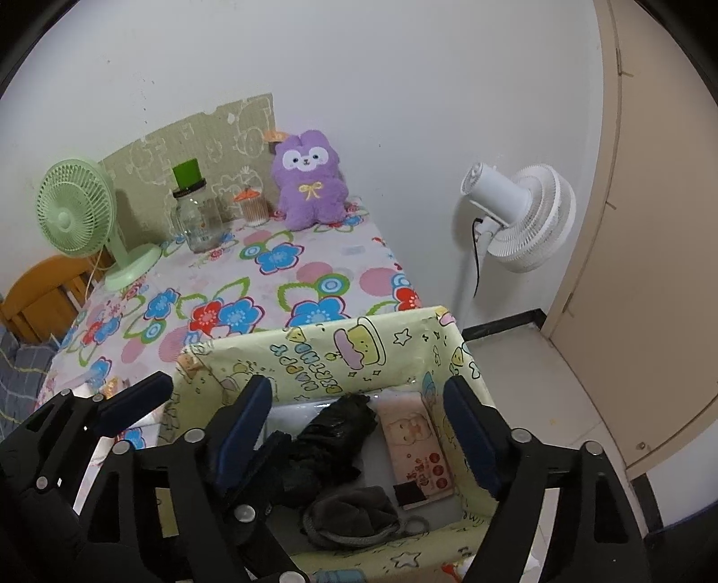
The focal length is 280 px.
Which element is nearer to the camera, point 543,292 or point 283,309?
point 283,309

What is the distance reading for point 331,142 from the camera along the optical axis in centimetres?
53.7

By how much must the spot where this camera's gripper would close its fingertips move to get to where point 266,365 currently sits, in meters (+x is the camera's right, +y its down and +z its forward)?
(-0.065, 0.005, 0.058)

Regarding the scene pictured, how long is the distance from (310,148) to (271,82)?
0.187 meters

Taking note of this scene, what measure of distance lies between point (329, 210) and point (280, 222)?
0.121 meters

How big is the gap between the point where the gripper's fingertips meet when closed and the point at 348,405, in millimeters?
84

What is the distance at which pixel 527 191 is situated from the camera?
50.8cm

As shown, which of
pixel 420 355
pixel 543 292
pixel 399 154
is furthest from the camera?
pixel 543 292

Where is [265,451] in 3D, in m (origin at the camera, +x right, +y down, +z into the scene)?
(-0.034, 0.053, 0.088)

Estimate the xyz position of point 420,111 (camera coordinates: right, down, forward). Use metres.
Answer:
(0.149, -0.456, 0.514)

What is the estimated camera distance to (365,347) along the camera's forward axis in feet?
0.623

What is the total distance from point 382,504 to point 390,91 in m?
0.690

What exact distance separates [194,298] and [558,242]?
2.237 feet

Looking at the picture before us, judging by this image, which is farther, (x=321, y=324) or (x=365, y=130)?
(x=365, y=130)

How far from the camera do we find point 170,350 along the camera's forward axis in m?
0.301

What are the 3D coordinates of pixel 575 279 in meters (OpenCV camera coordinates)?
(0.897, -0.115, 0.872)

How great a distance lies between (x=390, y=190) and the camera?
64.1 centimetres

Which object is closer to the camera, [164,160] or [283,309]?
[283,309]

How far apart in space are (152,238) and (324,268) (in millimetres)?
526

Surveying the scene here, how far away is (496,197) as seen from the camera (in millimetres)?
511

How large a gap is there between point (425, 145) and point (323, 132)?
24.6cm

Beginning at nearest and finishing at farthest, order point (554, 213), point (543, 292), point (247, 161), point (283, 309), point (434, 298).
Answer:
point (283, 309) → point (554, 213) → point (247, 161) → point (434, 298) → point (543, 292)

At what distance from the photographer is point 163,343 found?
31.2 centimetres

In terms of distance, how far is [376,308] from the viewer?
33.1 centimetres

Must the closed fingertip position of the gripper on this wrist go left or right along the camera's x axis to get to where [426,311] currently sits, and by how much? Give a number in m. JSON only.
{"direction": "right", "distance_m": 0.046}

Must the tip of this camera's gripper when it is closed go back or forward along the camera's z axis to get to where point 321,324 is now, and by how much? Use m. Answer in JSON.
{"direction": "forward", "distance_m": 0.050}

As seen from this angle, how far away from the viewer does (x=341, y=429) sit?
0.613 ft
